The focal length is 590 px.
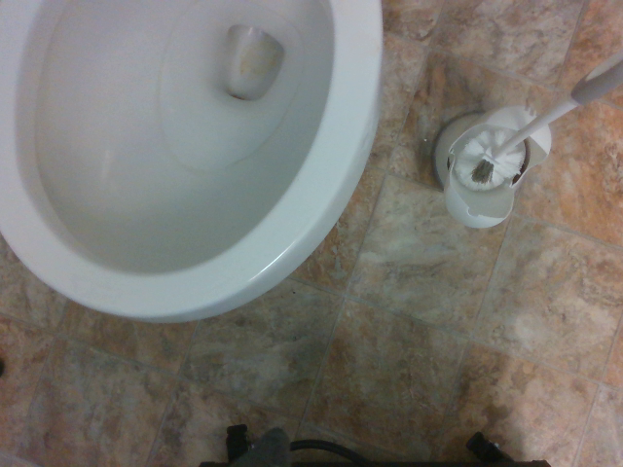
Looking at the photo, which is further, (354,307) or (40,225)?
(354,307)

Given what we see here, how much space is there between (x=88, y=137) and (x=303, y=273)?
0.381 meters

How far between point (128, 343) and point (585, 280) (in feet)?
2.235

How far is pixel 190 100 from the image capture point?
2.356 feet

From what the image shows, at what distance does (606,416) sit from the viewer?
864 millimetres

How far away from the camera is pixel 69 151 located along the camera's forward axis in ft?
1.976

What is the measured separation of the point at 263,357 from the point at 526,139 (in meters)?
0.477

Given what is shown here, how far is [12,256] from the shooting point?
895 millimetres

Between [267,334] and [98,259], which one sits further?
[267,334]

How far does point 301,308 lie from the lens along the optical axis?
0.883 m

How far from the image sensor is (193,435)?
34.69 inches

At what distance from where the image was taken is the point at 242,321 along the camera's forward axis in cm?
88.4

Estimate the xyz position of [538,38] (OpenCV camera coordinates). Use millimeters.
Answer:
(335, -280, 885)

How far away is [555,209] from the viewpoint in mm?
875

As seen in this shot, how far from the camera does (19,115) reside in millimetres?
549

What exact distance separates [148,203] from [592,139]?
0.646 meters

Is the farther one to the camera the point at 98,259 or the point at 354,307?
the point at 354,307

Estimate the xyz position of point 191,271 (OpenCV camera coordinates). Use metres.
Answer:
(-0.103, 0.038, 0.500)

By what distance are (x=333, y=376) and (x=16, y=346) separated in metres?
0.476

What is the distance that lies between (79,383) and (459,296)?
580 millimetres

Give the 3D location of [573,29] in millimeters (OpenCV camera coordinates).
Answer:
(387, -293, 884)
